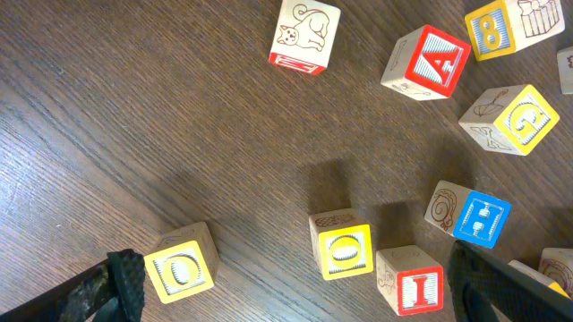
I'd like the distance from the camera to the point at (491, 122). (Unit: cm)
17.0 cm

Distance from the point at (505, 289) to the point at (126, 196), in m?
0.190 m

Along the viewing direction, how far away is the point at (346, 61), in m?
0.186 m

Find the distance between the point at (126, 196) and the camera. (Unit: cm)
18.2 cm

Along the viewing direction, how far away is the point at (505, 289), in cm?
6.5 cm

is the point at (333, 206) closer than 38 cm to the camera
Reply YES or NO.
YES

